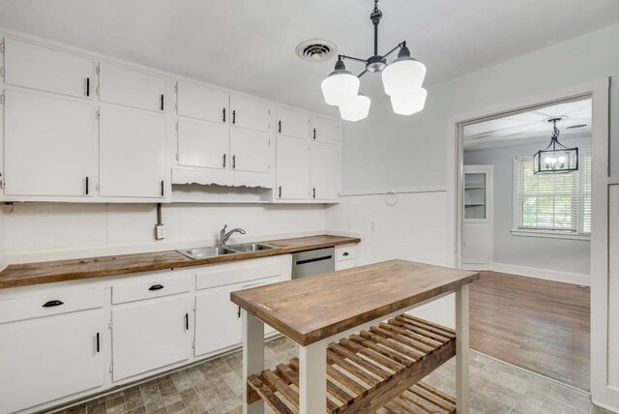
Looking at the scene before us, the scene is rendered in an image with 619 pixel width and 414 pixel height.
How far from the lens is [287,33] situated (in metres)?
1.96

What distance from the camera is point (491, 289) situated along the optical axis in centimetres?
446

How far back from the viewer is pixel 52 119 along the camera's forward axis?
2.07m

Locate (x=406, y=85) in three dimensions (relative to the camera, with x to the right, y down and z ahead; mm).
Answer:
(423, -529, 1259)

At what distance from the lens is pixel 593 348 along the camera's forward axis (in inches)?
78.4

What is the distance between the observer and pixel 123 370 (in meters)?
2.04

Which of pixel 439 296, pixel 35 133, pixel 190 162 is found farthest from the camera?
pixel 190 162

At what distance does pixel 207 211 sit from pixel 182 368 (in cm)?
145

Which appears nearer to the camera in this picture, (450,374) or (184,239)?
(450,374)

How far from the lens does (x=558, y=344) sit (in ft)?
8.92

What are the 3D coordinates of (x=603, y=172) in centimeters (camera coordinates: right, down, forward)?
(197, -23, 194)

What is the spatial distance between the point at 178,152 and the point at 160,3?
1.20m

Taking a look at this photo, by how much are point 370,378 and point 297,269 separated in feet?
5.50

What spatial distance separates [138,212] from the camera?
2.63 metres

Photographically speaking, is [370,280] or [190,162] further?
[190,162]

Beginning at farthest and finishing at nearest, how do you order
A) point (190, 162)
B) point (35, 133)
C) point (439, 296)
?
point (190, 162) > point (35, 133) > point (439, 296)

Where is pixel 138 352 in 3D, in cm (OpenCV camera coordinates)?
(-124, 106, 210)

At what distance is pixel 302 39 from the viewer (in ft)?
6.65

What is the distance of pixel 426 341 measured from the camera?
1699 millimetres

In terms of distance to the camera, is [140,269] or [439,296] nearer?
[439,296]

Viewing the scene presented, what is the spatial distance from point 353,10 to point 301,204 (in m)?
2.45

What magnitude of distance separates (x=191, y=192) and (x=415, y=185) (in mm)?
2313

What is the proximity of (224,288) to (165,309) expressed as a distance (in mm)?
470
